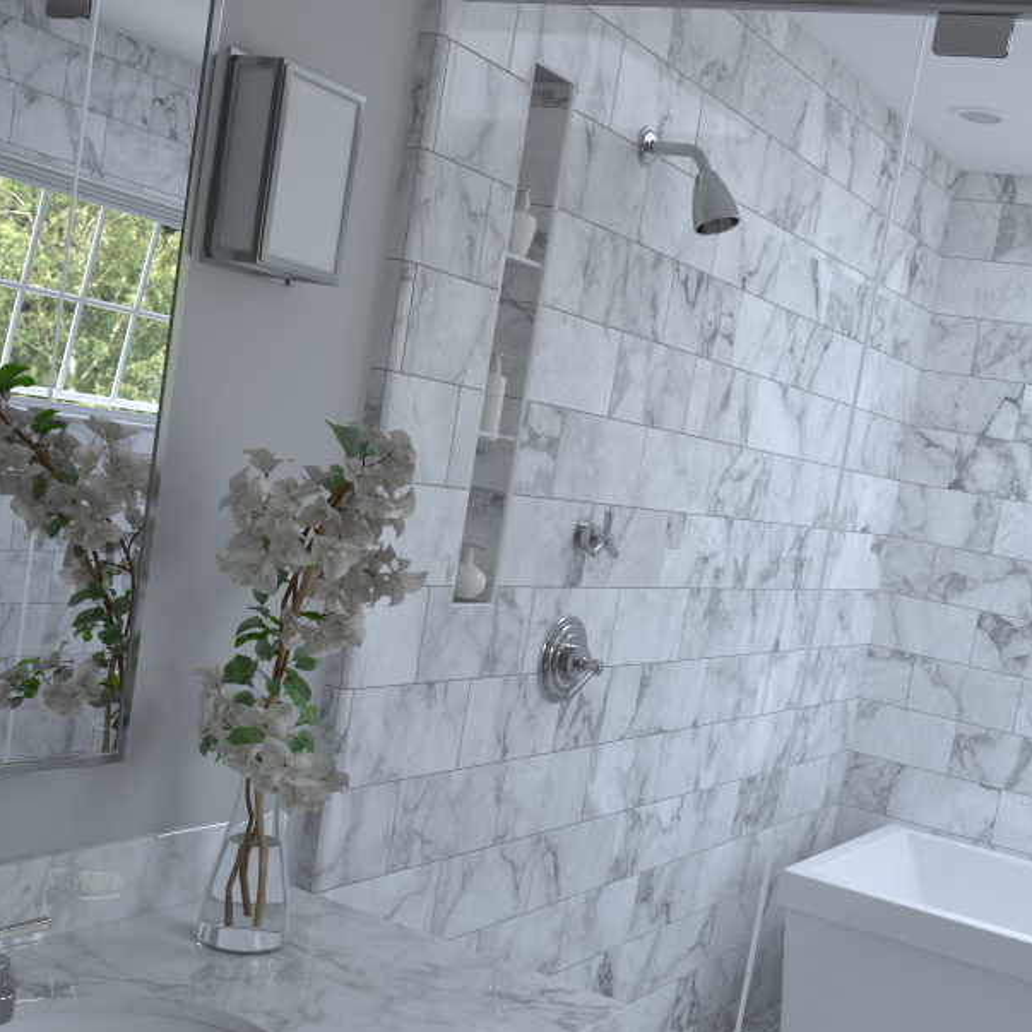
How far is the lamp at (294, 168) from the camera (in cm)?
197.1
